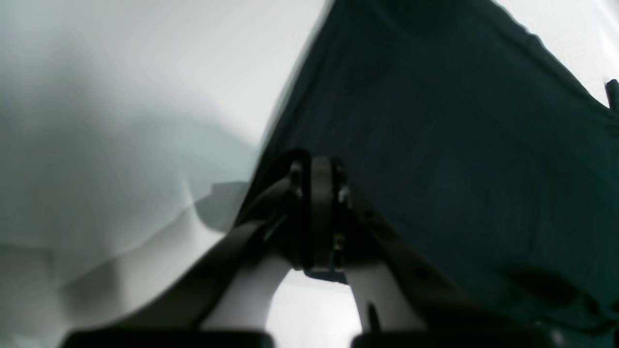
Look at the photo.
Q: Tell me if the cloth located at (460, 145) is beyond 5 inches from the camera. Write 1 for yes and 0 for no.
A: 1
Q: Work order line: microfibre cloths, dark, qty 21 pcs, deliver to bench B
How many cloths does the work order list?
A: It lists 21 pcs.
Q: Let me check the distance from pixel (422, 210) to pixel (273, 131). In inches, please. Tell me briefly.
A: From pixel (422, 210) to pixel (273, 131) it is 5.2 inches.
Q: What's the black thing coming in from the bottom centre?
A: That's the gripper.
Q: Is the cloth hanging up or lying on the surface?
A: It's lying on the surface.
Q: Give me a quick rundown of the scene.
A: A dark, bluish-black cloth lies across a pale, slightly shiny surface. A black gripper reaches in from the bottom of the frame, right over the cloth's edge, and casts soft shadows to the left.
